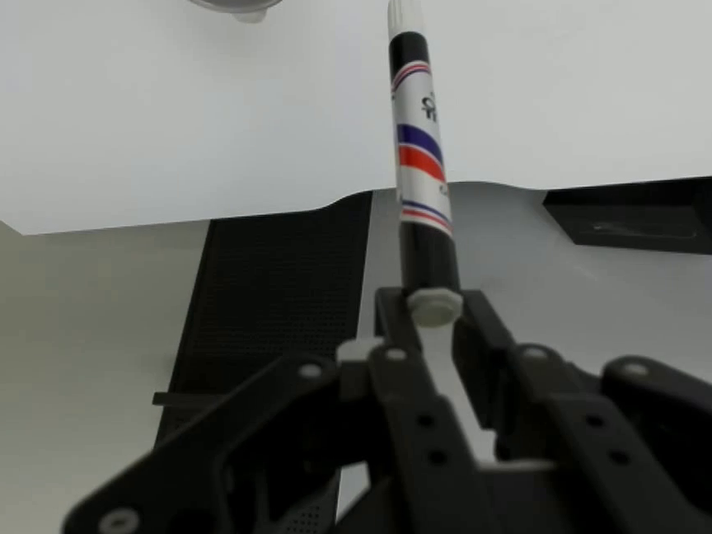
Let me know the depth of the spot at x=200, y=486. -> It's 89 millimeters away.
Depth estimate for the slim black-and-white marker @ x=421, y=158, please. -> 184 millimeters from the camera.
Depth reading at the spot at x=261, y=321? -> 1010 millimeters, roughly.
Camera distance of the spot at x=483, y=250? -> 963 millimeters from the camera.
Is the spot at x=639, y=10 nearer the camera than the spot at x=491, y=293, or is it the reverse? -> That's the spot at x=639, y=10.
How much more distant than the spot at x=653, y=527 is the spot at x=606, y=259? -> Estimated 839 millimeters.
